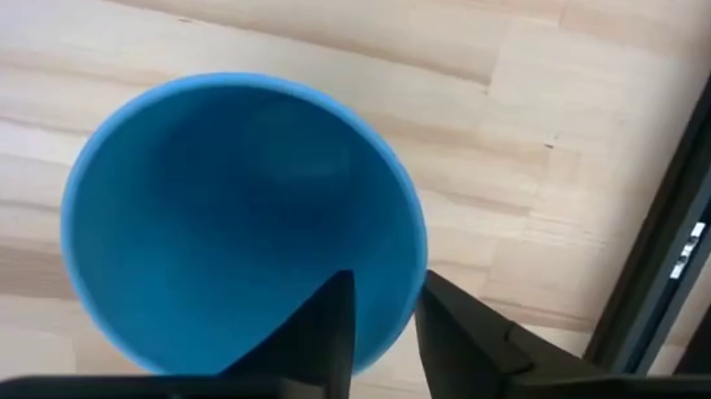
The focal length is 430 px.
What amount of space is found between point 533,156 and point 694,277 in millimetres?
96

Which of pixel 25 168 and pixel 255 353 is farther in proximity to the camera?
pixel 25 168

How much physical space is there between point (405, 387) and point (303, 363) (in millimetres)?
198

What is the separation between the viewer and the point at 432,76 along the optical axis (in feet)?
0.62

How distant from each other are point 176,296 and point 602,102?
195mm

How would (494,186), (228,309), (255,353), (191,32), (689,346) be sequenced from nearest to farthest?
(255,353) → (228,309) → (191,32) → (494,186) → (689,346)

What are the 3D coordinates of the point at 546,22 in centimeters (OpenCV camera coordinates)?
(8.3, -7.6, 18.6)

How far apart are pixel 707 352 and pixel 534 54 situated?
0.599ft

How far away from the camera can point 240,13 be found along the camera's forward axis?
0.595 ft

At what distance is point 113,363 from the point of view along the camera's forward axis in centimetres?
22.8

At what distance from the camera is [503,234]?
0.21 metres

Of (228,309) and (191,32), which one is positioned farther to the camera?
(191,32)

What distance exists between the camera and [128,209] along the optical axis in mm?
106

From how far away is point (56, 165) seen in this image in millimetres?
197

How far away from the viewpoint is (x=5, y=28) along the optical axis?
0.592 ft

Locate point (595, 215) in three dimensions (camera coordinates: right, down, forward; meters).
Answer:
(0.119, 0.008, 0.211)

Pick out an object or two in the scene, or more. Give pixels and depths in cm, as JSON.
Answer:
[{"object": "black frame rail", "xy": [693, 237], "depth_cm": 19.3}]

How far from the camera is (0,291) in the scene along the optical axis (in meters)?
0.21
